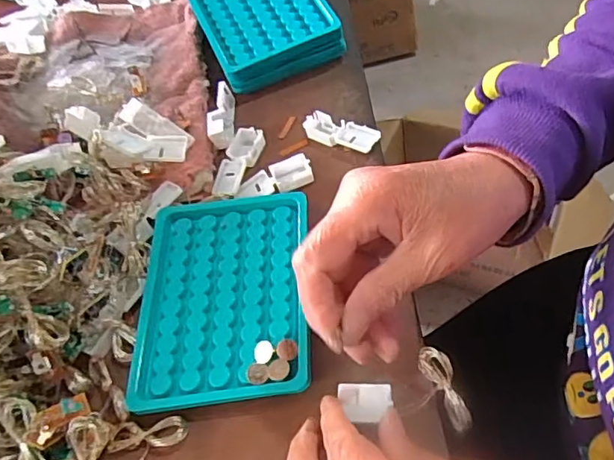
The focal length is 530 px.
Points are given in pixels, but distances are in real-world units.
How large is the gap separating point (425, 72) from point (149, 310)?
135.9 centimetres

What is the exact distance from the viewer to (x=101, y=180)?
1.213ft

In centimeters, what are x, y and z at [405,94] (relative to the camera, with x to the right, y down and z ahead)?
(28.6, -38.6, 150.9)

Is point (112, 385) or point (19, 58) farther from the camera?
point (19, 58)

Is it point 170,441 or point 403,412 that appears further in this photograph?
point 170,441

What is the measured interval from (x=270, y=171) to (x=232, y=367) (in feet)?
0.45

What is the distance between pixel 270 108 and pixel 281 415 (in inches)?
9.51

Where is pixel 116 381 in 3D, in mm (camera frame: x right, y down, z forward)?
(-104, 85, 316)

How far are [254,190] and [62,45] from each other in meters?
0.25

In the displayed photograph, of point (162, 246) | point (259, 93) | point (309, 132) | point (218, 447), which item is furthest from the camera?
point (259, 93)

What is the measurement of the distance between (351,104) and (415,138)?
2.560ft

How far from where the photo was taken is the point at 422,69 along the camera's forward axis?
4.971ft

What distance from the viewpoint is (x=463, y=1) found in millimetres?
1663

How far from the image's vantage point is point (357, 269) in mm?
256

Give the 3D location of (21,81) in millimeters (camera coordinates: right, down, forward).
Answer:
(-221, -117, 472)

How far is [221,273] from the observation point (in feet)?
1.08

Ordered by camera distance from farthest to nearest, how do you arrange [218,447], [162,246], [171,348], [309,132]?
[309,132]
[162,246]
[171,348]
[218,447]

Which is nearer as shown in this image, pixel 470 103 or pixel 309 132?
pixel 470 103

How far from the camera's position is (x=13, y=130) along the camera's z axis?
0.39m

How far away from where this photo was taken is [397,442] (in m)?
0.24

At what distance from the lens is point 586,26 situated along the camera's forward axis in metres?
0.30

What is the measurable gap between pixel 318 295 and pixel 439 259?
0.06 m

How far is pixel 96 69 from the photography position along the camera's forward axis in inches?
18.26
